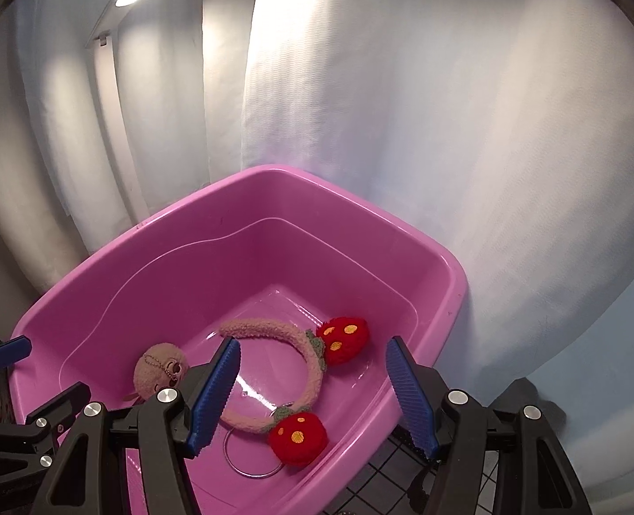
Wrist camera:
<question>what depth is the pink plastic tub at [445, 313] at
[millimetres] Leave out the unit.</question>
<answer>170</answer>
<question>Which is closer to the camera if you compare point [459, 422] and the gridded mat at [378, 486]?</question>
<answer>point [459, 422]</answer>
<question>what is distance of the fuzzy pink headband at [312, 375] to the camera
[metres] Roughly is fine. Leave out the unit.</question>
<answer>0.28</answer>
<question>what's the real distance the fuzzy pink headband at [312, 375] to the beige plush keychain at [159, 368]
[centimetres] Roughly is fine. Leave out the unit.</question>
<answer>18</answer>
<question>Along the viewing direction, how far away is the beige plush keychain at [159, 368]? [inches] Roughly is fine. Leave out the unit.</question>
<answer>10</answer>
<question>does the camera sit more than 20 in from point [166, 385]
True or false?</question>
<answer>False</answer>
